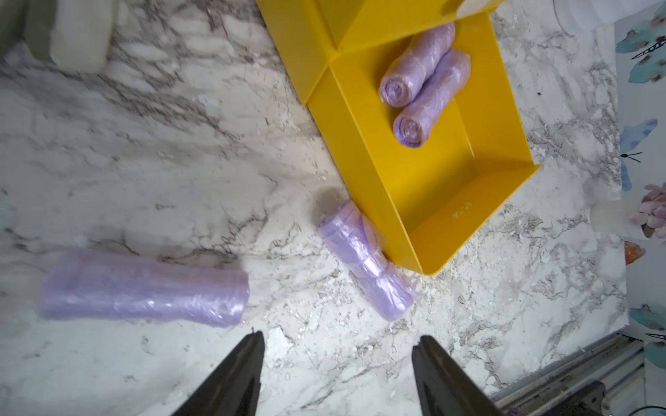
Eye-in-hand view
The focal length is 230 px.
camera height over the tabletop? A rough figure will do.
It's 20 cm up.
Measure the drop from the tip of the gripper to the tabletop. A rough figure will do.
I'd estimate 11 cm.
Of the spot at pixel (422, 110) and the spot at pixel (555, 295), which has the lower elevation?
It's the spot at pixel (555, 295).
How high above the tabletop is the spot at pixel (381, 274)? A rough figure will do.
Its height is 3 cm.
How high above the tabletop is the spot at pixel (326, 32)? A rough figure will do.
Its height is 8 cm.
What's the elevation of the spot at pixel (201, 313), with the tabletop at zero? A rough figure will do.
Its height is 3 cm.
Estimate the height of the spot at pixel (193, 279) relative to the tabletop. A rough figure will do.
Its height is 3 cm.
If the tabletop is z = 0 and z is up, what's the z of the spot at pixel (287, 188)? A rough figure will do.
Its height is 0 cm.
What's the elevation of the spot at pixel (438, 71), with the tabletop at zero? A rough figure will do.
It's 3 cm up.
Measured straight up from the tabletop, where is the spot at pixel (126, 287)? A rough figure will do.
It's 3 cm up.
